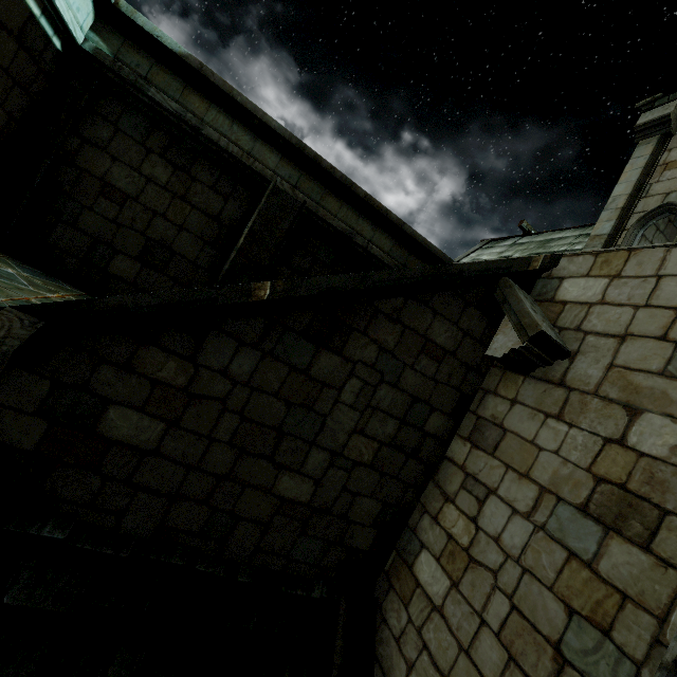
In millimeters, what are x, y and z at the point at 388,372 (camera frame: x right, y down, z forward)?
(626, 428, 4219)

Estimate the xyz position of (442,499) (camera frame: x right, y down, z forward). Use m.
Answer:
(1.35, 2.09, 4.39)

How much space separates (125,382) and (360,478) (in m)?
2.89

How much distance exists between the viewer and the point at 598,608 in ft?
8.87

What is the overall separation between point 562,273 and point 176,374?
4888mm

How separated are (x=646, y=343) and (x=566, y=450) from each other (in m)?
1.29

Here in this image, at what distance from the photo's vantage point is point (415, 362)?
4.32 meters

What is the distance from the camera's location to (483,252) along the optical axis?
49.6 ft

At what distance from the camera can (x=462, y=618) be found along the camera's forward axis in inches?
138

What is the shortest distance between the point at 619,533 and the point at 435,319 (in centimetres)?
264

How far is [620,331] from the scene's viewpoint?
11.7 feet

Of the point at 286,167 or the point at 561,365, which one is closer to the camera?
the point at 561,365

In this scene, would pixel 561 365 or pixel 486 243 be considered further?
pixel 486 243

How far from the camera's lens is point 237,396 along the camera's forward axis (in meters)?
3.64

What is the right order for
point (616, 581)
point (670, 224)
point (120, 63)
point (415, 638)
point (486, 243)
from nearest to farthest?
point (616, 581), point (415, 638), point (120, 63), point (670, 224), point (486, 243)

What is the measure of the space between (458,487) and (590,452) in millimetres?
1578

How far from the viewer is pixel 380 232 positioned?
640 cm

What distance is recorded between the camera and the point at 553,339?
12.3 ft

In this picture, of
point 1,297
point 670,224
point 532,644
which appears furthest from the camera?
point 670,224

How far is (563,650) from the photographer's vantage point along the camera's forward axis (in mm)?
2760

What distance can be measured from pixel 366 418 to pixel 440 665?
2.57 m

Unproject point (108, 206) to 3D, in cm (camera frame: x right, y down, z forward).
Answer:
(-348, -199, 511)

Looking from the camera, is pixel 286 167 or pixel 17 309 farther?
pixel 286 167
